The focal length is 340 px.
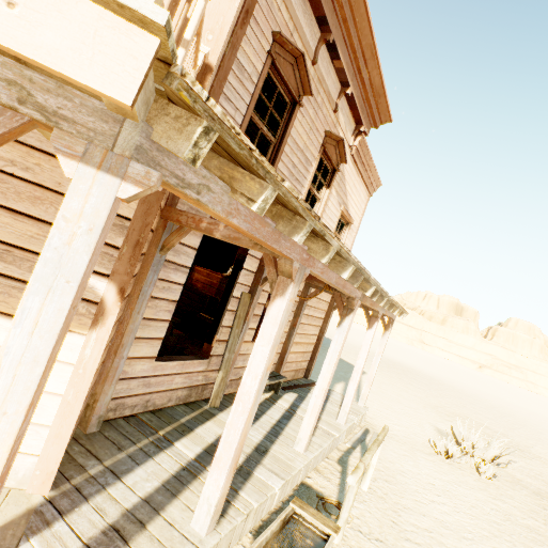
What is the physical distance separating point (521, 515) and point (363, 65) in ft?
33.0

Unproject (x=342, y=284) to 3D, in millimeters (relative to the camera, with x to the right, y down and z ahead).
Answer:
(912, 140, 4551)

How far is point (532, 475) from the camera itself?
1074 centimetres

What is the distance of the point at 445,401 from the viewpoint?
1958 centimetres

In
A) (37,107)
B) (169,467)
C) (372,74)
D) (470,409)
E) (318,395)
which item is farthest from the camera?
(470,409)

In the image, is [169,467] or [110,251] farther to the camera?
[169,467]

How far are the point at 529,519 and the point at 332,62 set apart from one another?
10237mm

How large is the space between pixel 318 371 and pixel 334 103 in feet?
36.0

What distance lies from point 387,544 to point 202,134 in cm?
572

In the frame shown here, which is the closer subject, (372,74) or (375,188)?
(372,74)

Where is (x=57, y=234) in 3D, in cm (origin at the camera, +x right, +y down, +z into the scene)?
(-88, -16, 139)

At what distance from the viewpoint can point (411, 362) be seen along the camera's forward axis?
128 feet

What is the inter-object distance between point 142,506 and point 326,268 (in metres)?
2.93

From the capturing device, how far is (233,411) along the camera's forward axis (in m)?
3.23

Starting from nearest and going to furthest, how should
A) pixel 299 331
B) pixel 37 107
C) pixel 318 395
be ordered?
pixel 37 107, pixel 318 395, pixel 299 331

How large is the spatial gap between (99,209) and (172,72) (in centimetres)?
63

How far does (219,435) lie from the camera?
16.7 ft

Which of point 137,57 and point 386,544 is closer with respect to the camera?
point 137,57

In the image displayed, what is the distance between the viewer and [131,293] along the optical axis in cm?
410

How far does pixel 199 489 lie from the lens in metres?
3.75

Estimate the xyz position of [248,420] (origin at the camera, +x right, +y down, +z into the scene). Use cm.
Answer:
(-24, 136, 322)

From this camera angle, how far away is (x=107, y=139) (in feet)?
4.66

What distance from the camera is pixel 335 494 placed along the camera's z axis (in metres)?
5.53
